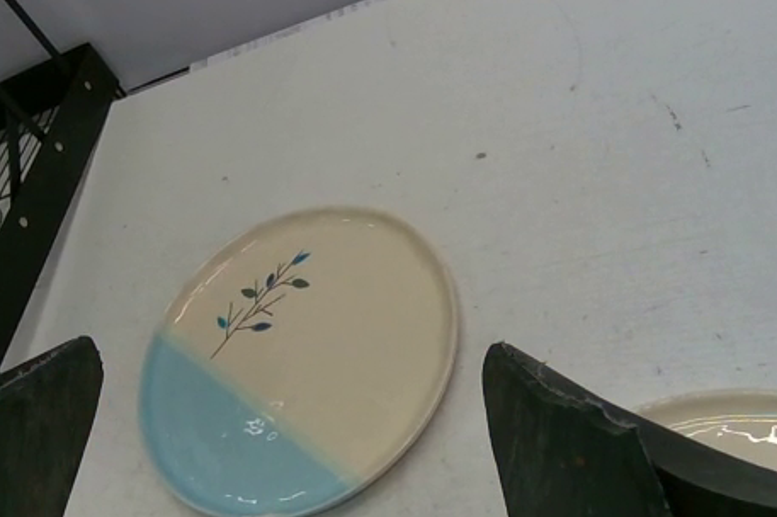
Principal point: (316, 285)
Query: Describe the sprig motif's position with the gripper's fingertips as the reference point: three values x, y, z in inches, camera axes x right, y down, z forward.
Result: [-1.2, -0.1, 11.0]
